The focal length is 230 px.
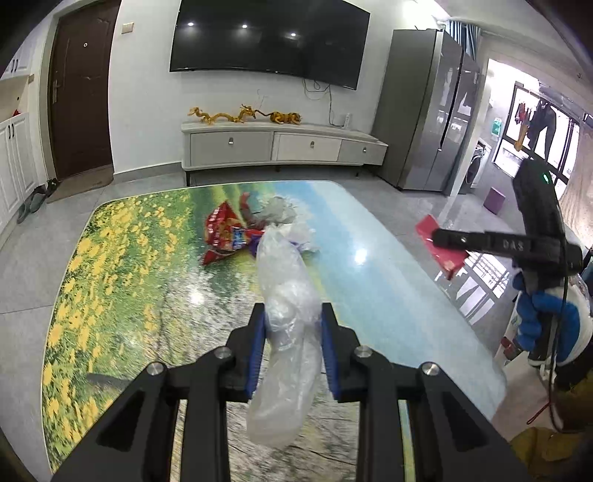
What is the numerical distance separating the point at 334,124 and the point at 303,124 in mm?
369

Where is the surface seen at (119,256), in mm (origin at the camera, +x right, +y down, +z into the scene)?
(-259, 10, 268)

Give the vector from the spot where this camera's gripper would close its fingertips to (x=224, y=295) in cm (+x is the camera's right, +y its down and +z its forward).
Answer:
(-8.1, 1.9, 12.6)

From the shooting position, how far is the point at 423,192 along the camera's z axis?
214.3 cm

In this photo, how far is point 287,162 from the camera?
5.499 ft

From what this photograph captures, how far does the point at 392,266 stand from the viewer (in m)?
0.35

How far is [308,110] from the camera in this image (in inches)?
67.17

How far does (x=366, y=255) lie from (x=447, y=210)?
2203 millimetres

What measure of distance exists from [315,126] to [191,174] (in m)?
1.09

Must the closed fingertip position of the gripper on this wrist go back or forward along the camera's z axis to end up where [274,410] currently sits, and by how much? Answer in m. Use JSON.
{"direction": "back", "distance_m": 0.046}

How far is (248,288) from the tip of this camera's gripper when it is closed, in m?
0.15

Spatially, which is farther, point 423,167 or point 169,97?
point 423,167

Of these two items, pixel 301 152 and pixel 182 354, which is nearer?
pixel 182 354

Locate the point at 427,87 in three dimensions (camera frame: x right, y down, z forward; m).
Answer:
(1.173, -1.414, 1.339)

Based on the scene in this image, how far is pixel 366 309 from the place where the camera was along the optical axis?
0.27 m

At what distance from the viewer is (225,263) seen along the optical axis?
0.30 meters

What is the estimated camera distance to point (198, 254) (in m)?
0.30

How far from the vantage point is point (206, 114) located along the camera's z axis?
4.276ft

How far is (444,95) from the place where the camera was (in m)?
1.38

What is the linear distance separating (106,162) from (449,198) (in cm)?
387.2

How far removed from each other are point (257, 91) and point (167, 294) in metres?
1.74

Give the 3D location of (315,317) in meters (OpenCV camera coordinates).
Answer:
(0.011, 0.033, 0.108)

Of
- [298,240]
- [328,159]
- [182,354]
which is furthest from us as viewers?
[328,159]

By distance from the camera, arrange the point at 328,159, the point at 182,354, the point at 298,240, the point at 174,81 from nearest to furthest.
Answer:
the point at 182,354 → the point at 298,240 → the point at 174,81 → the point at 328,159

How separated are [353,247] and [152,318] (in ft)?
1.02

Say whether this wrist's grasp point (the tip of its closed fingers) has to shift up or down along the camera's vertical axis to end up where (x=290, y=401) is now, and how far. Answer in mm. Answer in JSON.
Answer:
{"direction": "down", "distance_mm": 33}
